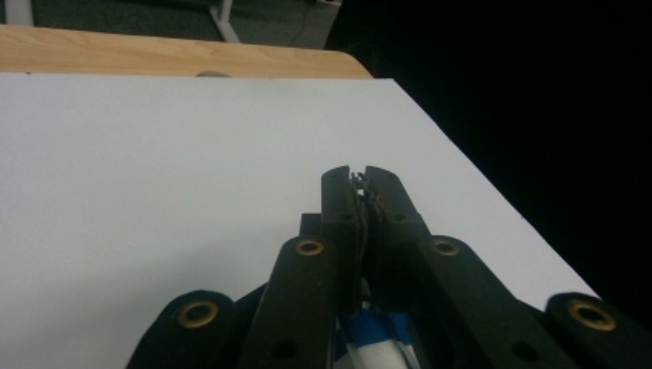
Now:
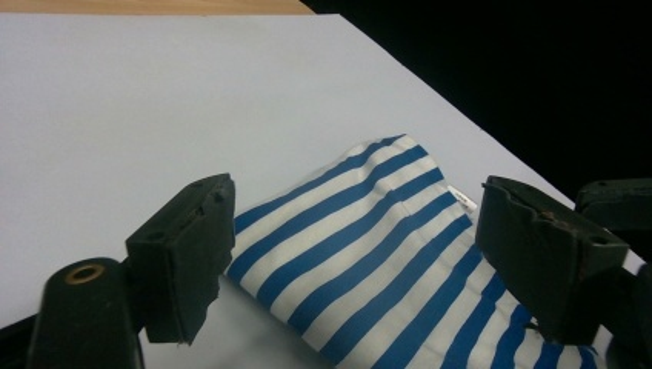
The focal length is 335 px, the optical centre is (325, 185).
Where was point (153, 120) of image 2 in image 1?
[219, 193]
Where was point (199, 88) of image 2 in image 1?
[261, 159]
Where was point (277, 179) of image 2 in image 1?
hidden
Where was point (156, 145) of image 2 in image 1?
[220, 221]
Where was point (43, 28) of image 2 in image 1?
[134, 90]
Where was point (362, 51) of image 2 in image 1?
[412, 122]
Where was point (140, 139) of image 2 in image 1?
[207, 213]
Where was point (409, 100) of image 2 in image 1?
[454, 181]
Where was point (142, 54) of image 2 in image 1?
[214, 120]
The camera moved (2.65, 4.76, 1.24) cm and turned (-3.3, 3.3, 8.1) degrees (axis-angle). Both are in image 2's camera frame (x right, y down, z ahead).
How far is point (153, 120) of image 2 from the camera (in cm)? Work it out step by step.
Match in image 1: (219, 193)
Lens distortion: small
With the camera's turn undone = (219, 193) rotated by (3.3, -3.3, -8.1) degrees = (198, 190)
Parallax in y = 190 − 120 = 70 px
Pixels from centre = 190 − 185 = 5 px
Depth = (focal length × move down − pixels from centre × move ahead) / parallax = (335 × 4.76 − 5 × 1.24) / 70 = (1594.6 − 6.2) / 70 = 1588.4 / 70 = 22.7 cm
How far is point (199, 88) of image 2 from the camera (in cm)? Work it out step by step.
Match in image 1: (261, 159)
Lens distortion: small
With the camera's turn undone = (261, 159) rotated by (3.3, -3.3, -8.1) degrees = (236, 150)
Parallax in y = 150 − 88 = 62 px
Pixels from centre = 150 − 185 = -35 px
Depth = (focal length × move down − pixels from centre × move ahead) / parallax = (335 × 4.76 − (-35) × 1.24) / 62 = (1594.6 − (-43.4)) / 62 = 1638 / 62 = 26.4 cm
